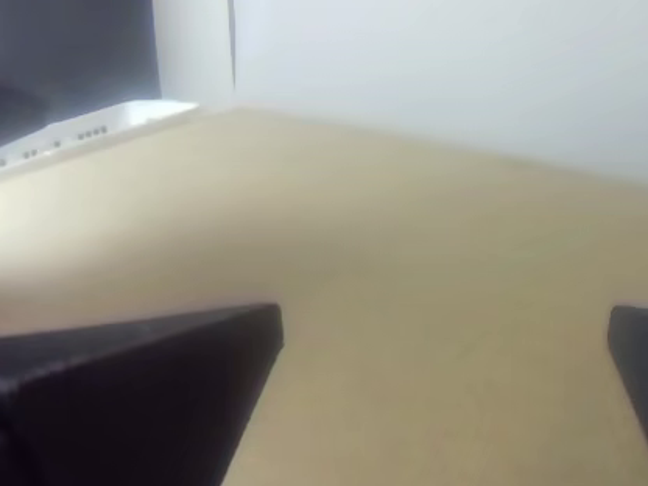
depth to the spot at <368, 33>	38.6 inches
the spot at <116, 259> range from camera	18.4 inches
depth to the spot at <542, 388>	10.6 inches
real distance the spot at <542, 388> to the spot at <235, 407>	8.8 inches
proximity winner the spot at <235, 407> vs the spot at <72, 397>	the spot at <72, 397>
